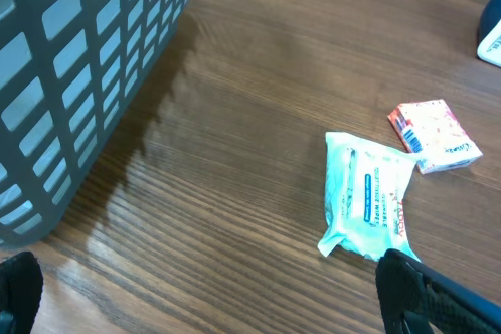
(1) L/R offset to the grey lattice basket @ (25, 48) from the tips?
A) 7.1 centimeters left B) 7.1 centimeters right
Solution: A
(2) How far above or below the gripper's pointing line does the grey lattice basket sit in the in-hand camera?
A) 5.3 centimeters down B) 5.3 centimeters up
Solution: B
(3) What is the projected distance from the fingertips to the grey lattice basket along the approach direction?
A) 1.5 centimeters B) 3.0 centimeters C) 0.8 centimeters D) 6.0 centimeters
Solution: D
